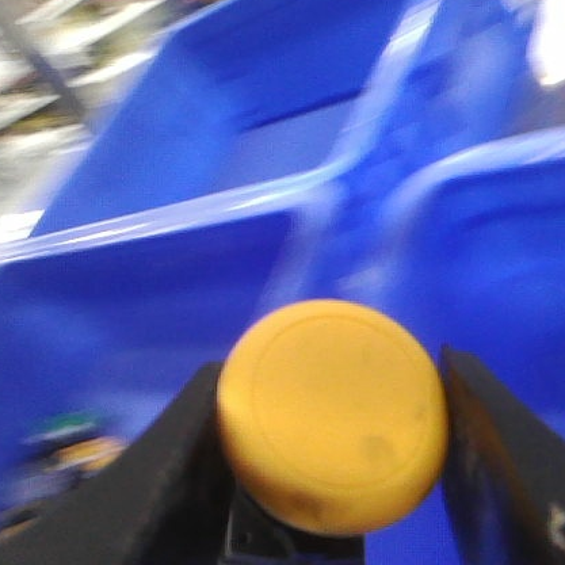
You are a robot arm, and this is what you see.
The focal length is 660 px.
- Which is at a greater distance from the camera, the blue bin near (281, 87) or the yellow button? Answer in JSON.
- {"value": "blue bin"}
- How wide does the yellow button measure? [cm] Answer in JSON.
- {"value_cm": 3.4}
